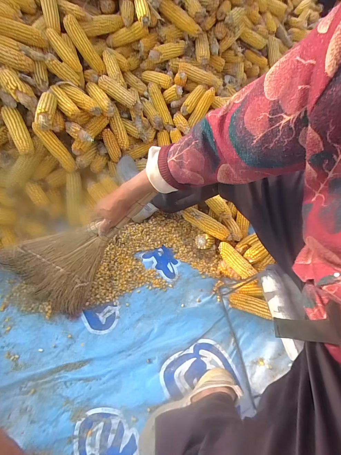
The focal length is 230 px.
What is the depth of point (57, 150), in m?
0.67
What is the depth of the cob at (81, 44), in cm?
74.9
